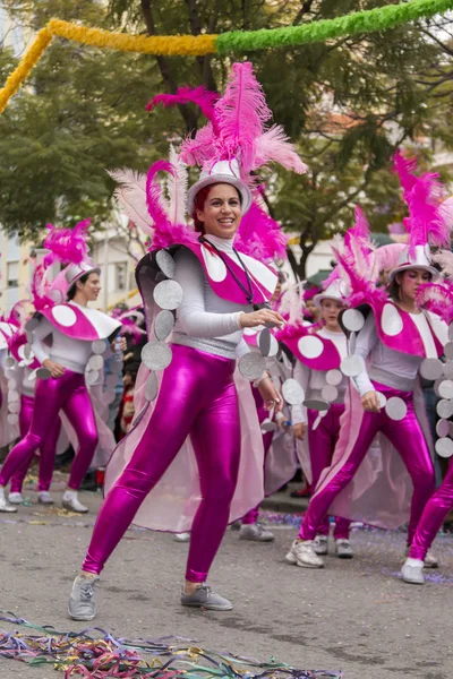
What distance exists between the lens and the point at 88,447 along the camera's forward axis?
9.53 meters

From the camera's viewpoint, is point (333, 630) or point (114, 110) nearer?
point (333, 630)

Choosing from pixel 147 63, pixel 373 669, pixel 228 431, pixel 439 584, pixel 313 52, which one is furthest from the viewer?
pixel 147 63

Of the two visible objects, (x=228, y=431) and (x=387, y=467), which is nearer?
(x=228, y=431)

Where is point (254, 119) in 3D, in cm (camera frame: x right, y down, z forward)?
(12, -97, 551)

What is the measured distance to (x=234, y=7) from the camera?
12273mm

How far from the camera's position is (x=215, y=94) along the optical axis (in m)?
5.65

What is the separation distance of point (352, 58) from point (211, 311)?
786cm

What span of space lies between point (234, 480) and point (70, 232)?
4.98 m

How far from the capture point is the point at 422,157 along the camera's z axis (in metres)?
19.0

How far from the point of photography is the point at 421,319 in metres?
7.14

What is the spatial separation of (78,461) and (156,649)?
5424 mm

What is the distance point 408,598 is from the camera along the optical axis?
616 centimetres

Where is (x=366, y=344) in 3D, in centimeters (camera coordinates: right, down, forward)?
(81, 3, 719)

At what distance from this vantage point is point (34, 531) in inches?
324

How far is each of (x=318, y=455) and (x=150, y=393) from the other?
125 inches

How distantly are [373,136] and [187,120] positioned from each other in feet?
6.37

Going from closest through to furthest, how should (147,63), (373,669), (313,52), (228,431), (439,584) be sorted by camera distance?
1. (373,669)
2. (228,431)
3. (439,584)
4. (313,52)
5. (147,63)

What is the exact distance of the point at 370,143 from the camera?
514 inches

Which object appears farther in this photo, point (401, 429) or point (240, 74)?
point (401, 429)

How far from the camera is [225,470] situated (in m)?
5.28

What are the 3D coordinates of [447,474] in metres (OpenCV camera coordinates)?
(1.20, 0.73, 6.76)

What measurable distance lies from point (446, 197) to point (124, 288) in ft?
129
